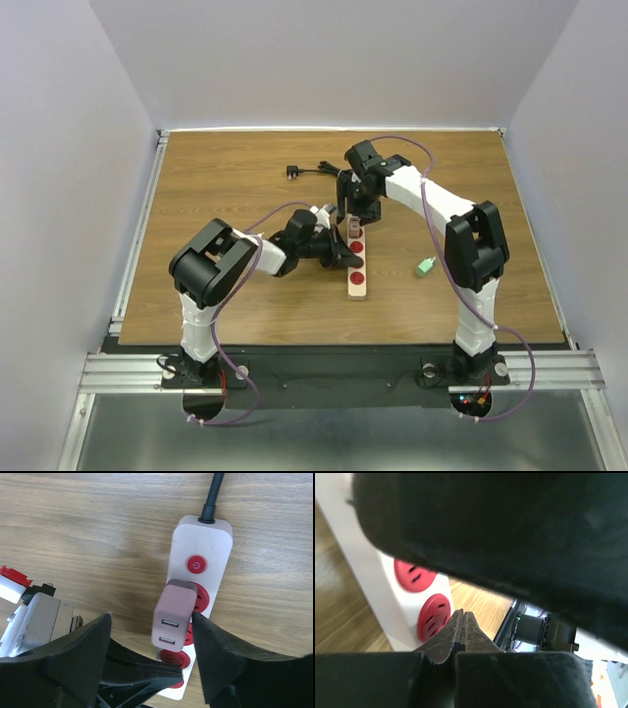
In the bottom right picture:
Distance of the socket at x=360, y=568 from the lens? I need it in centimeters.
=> 10.9 centimeters from the camera.
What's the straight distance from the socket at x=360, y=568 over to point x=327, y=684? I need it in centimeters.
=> Straight line: 9.0 centimeters.
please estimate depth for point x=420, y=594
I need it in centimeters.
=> 12.5 centimeters or so.
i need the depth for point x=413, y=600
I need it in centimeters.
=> Somewhere near 12.0 centimeters.
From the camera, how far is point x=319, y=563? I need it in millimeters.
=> Roughly 99 millimeters from the viewpoint.
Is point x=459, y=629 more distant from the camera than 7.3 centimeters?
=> yes
